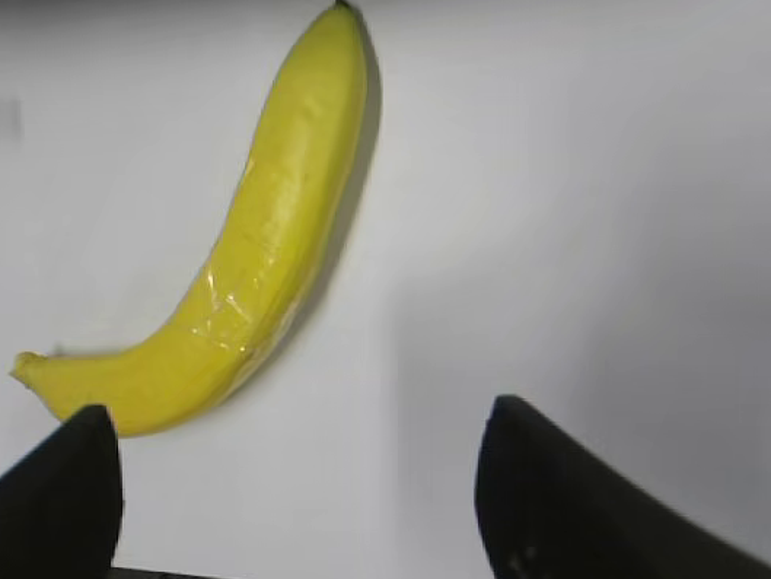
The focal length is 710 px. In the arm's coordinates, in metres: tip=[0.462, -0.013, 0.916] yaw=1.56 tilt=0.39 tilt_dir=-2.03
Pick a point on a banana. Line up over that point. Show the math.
Banana: pixel (261, 248)
Where the gripper would land: (432, 283)
Error right in the image: about -0.051 m
Error up in the image: about 0.015 m
Image right, in the arm's axes = (cos(yaw), sin(yaw)) = (cos(1.56), sin(1.56)) = (0.011, 1.000)
Image up, in the arm's axes = (-sin(yaw), cos(yaw)) = (-1.000, 0.011)
Move = error right * image right + error up * image up = -0.051 * (0.011, 1.000) + 0.015 * (-1.000, 0.011) = (-0.016, -0.051) m
Target = tip + move = (0.462, -0.013) + (-0.016, -0.051) = (0.446, -0.064) m
Distance to move = sqrt((-0.016)^2 + (-0.051)^2) = 0.053 m
Lined up before the move (within 0.02 m)? 0.053 >= 0.02, so no
